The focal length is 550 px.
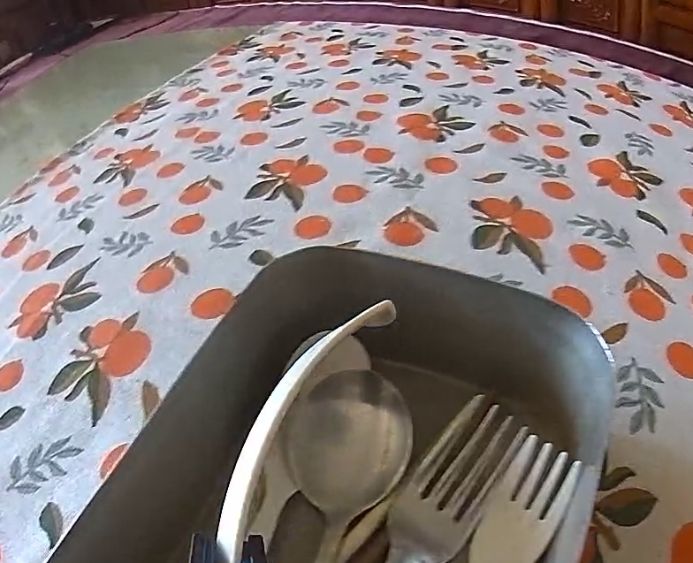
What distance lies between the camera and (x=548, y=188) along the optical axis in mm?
319

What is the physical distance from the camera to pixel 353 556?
0.160m

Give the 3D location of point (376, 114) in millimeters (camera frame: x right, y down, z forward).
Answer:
(27, -129, 407)

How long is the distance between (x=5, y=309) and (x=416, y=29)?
0.528m

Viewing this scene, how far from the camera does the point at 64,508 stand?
179 millimetres

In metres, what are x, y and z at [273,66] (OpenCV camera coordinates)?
(-0.062, -0.222, 0.525)

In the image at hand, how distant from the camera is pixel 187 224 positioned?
1.040ft

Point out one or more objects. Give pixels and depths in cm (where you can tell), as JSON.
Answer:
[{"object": "white ceramic spoon", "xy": [274, 425]}, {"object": "metal tray", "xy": [141, 443], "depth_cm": 14.1}]

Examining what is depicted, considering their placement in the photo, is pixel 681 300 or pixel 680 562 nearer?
pixel 680 562

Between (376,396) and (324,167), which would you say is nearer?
(376,396)

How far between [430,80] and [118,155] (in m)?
0.271

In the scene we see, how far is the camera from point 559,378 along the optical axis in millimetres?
176

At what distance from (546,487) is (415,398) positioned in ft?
0.214

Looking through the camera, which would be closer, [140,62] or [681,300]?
[681,300]

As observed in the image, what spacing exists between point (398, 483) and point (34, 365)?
0.628 feet

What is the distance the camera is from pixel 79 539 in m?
0.120

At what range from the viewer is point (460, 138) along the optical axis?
0.370 metres

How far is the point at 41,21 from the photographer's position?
1.428 m
